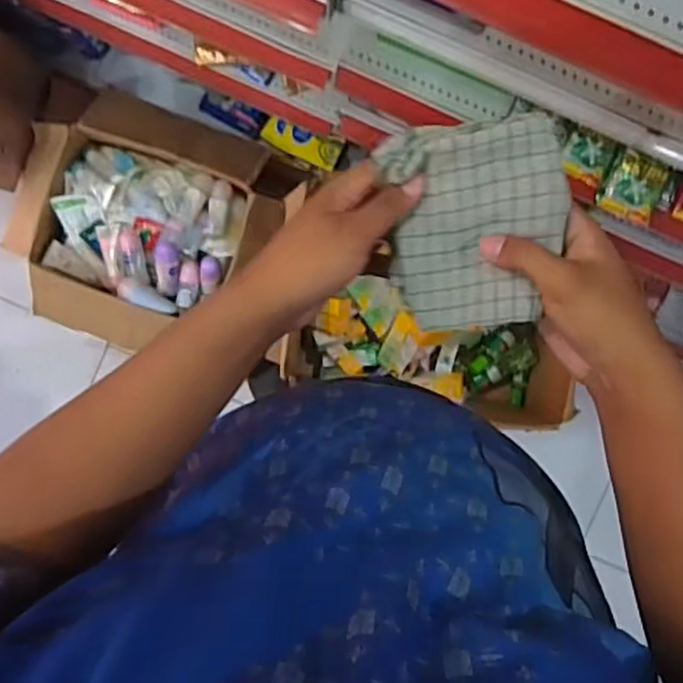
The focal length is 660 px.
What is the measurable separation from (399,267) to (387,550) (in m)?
0.20

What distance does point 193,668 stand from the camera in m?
0.26

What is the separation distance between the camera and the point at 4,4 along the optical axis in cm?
118.5

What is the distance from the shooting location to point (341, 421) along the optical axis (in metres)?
0.49

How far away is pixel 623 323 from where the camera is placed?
0.41 meters

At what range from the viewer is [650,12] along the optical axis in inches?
20.28

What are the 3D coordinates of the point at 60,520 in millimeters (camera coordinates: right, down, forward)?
(-178, 113, 421)

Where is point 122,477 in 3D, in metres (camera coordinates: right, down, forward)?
(-0.144, 0.090, 0.438)

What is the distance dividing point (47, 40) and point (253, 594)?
4.228 feet

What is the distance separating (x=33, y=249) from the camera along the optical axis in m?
1.21

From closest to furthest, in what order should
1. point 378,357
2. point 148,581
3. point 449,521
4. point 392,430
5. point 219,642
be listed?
point 219,642 < point 148,581 < point 449,521 < point 392,430 < point 378,357

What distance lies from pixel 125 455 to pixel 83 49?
1180 millimetres

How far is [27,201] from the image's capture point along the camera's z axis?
4.031 ft

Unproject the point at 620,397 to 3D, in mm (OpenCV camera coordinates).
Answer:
(178, 36, 424)

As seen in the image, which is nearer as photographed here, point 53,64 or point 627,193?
point 627,193

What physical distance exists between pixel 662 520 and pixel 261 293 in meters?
0.30

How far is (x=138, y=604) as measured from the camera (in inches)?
11.67

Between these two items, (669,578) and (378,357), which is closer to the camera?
(669,578)

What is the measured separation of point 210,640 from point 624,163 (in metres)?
0.78

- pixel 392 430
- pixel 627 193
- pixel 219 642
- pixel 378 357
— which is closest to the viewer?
pixel 219 642

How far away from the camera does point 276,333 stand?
454mm

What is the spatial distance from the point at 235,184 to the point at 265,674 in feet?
3.46

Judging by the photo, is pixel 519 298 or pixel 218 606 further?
pixel 519 298
